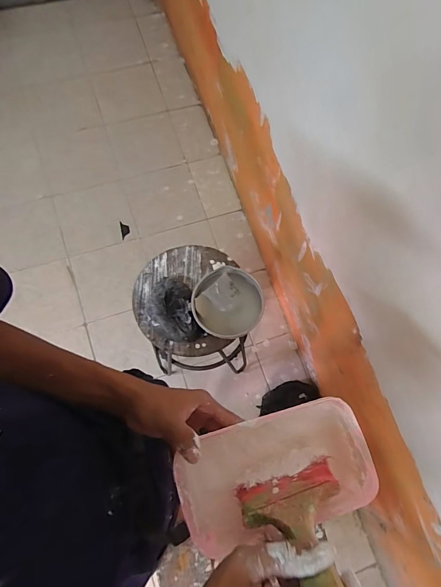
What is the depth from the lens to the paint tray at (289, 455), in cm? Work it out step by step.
Edge pixels: (181, 510), (365, 441)
True size across the line of sight ≈ 20.9 cm
Apparent size = √((365 − 181)² + (510 − 441)²) = 197 px
Focal length ≈ 340 px
Depth = focal length × true size ÷ apparent size = 340 × 20.9 ÷ 197 = 36.1 cm
